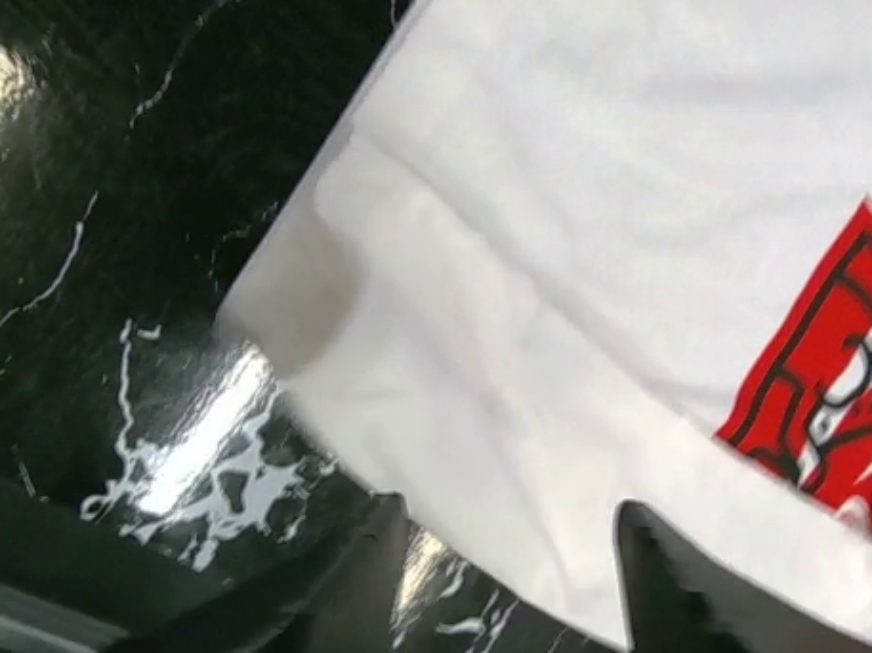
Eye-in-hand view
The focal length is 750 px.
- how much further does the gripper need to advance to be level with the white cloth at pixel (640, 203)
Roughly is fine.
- 7 inches.
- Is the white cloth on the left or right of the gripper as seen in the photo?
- Right.
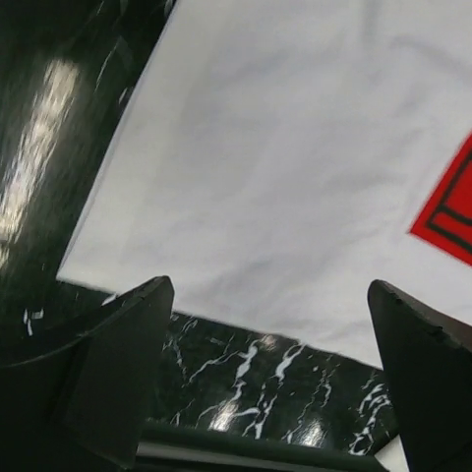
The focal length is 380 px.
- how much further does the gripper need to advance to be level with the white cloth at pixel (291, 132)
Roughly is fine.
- 5 inches.
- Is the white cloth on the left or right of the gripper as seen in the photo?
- Right.
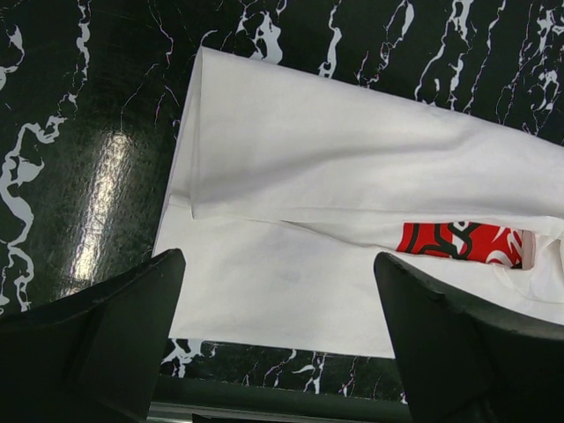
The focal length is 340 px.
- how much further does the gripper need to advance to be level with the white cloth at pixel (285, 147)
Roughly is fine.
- 6 inches.
